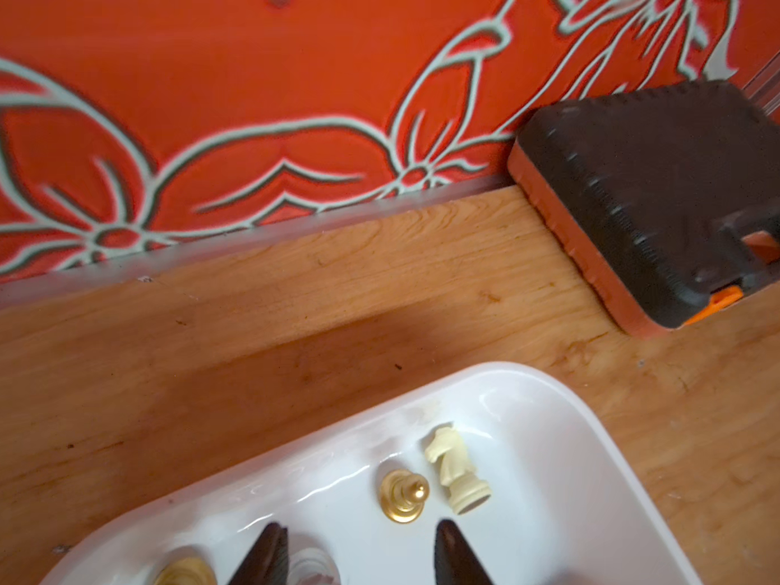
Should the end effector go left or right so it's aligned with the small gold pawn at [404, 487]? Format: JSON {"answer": "right"}
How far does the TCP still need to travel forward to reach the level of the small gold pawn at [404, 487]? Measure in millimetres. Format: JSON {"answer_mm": 66}
